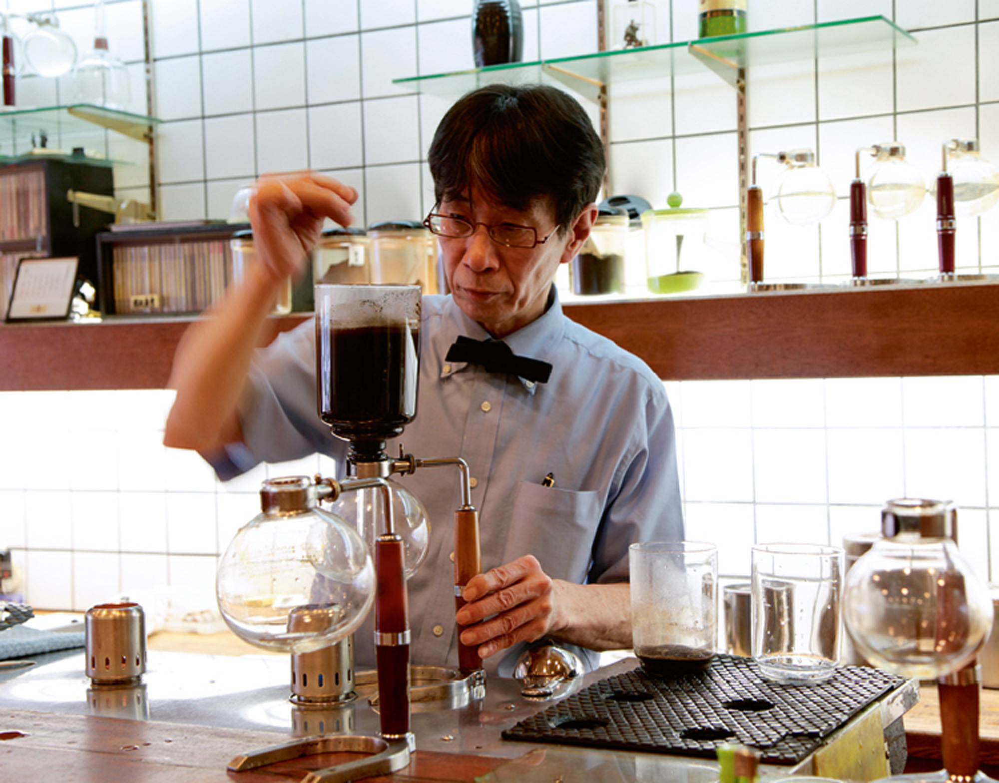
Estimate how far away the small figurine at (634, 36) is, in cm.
246.5
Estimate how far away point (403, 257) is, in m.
2.488
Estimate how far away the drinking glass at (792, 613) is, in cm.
125.6
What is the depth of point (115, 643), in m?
1.423
